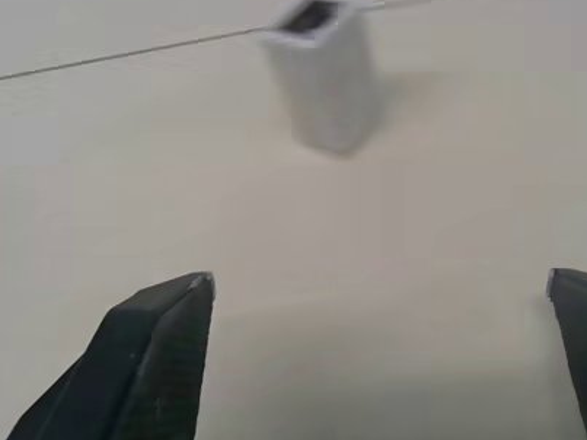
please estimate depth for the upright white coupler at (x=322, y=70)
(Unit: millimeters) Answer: 133
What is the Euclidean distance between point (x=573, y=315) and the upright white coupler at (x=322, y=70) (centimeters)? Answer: 8
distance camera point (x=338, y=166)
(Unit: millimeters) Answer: 153
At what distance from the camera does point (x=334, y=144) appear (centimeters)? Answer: 15
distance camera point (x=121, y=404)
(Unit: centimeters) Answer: 6
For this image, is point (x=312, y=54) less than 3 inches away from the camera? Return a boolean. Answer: false
